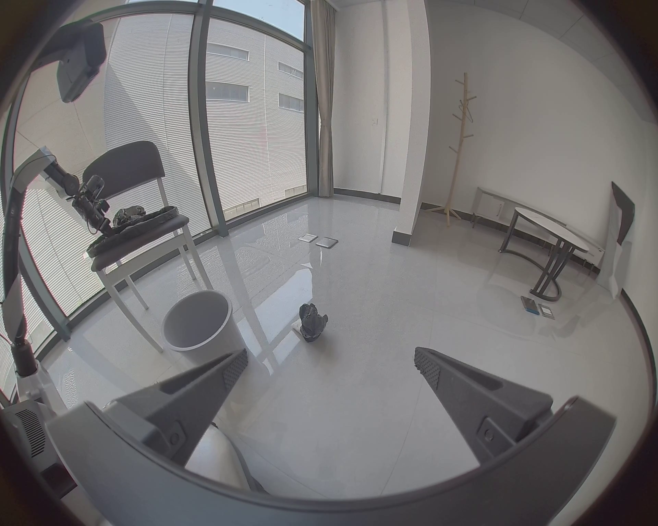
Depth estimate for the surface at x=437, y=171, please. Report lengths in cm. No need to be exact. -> Around 177cm
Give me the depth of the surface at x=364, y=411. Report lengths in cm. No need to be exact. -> Around 42cm
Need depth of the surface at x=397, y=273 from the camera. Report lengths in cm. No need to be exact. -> Around 97cm
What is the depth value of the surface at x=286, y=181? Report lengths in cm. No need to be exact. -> Around 208cm
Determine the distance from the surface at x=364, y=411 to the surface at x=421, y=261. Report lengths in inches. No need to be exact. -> Around 37in
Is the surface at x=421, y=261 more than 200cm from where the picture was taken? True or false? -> False
